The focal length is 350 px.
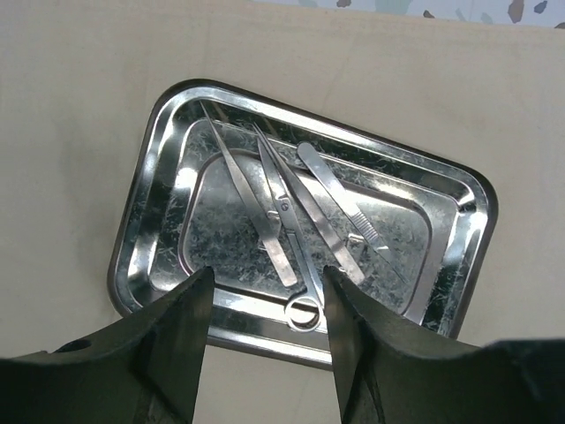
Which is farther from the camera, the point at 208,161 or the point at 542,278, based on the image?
the point at 542,278

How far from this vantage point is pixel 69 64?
210 millimetres

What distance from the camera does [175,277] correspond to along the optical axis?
228 millimetres

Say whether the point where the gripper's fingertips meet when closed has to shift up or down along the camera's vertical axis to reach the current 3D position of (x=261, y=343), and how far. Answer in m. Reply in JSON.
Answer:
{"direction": "down", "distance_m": 0.065}

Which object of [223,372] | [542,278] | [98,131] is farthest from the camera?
[542,278]

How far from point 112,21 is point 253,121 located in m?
0.106

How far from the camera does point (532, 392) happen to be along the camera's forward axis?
0.031m

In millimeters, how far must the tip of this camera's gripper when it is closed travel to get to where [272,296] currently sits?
96

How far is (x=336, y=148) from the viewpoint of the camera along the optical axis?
0.234 metres

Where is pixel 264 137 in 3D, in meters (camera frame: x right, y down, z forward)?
(-0.016, -0.051, 0.226)

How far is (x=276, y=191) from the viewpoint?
0.762 feet

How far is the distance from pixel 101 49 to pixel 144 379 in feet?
0.703

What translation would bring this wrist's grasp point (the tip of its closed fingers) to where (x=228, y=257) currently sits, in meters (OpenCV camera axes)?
(-0.032, 0.004, 0.084)

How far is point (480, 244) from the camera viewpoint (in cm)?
25.1

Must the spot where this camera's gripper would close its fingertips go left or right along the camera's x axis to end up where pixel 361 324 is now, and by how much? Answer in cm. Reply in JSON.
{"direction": "right", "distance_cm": 2.6}

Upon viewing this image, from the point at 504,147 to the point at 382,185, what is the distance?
3.85 inches

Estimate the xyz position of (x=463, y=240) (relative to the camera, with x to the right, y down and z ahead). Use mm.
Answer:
(128, 19, 250)

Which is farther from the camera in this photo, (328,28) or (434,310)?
(434,310)

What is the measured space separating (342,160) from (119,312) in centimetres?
18.0

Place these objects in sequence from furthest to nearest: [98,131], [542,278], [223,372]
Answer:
[542,278] > [223,372] > [98,131]

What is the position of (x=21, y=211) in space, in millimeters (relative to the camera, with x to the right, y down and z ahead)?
(-168, -2, 214)

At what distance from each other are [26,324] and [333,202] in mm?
217

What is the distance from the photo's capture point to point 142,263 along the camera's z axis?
224 mm

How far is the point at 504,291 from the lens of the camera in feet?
0.858

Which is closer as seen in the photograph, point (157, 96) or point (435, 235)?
point (157, 96)

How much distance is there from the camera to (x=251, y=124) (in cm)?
22.5

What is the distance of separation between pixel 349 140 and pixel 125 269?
0.171m
